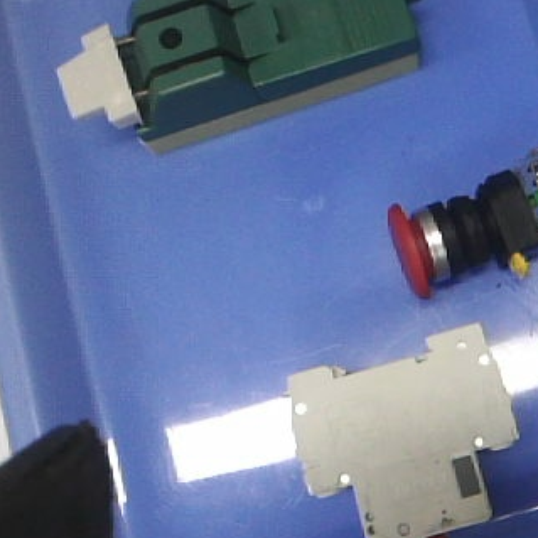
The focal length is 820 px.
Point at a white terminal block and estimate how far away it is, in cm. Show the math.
Pixel: (400, 456)
Edges: (304, 475), (515, 416)
Apparent size = sqrt((515 - 304)**2 + (475 - 416)**2) = 219 px
Actual size ~ 7.8 cm
Distance from the camera = focal length * actual size / apparent size = 820 * 7.8 / 219 = 29.2 cm
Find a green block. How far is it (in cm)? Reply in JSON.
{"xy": [258, 53], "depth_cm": 32.9}
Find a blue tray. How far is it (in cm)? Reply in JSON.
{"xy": [123, 304], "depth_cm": 34.9}
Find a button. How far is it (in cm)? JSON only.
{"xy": [484, 226], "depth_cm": 31.6}
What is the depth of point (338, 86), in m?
0.348
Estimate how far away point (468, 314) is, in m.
0.337
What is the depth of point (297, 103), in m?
0.351
